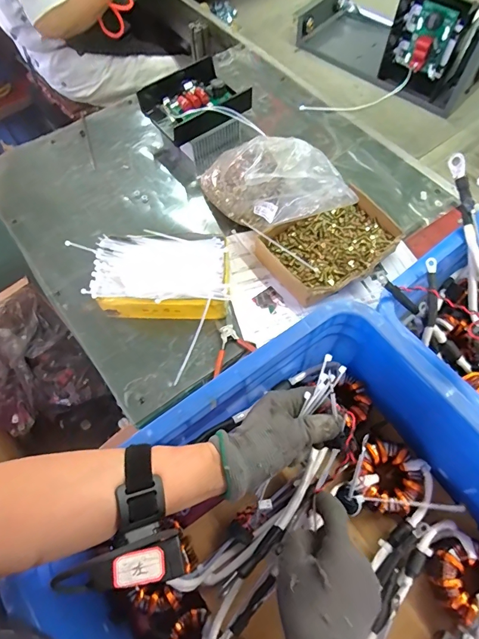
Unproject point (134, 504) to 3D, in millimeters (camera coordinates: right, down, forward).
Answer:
(-80, 142, 290)

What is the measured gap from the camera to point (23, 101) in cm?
149.3

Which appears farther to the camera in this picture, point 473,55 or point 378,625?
point 473,55

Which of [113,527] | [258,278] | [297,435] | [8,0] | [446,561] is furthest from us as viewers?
[8,0]

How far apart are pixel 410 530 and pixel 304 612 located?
172mm

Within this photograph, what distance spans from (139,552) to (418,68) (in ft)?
3.309

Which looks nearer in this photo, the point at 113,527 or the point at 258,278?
the point at 113,527

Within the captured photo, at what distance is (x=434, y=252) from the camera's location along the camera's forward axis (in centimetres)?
44.5

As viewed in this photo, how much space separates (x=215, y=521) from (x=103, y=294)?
35.2 cm

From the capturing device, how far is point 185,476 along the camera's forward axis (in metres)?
0.315

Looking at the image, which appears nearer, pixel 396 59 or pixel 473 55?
pixel 473 55

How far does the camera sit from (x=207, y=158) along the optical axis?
2.631 feet

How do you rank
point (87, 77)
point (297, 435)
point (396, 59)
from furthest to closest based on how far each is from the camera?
1. point (87, 77)
2. point (396, 59)
3. point (297, 435)

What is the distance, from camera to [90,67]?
3.675 ft

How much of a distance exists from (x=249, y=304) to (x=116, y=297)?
0.210 meters

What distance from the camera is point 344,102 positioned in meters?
0.870

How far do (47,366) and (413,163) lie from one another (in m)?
1.103

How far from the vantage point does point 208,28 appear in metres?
1.031

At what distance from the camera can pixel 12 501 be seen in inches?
10.02

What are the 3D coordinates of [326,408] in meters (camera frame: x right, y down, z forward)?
(0.087, 0.088, 0.378)

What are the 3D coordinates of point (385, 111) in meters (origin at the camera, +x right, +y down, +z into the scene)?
(0.325, -0.462, 0.841)

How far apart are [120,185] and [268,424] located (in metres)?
0.612

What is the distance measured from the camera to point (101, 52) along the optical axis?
111.1 cm
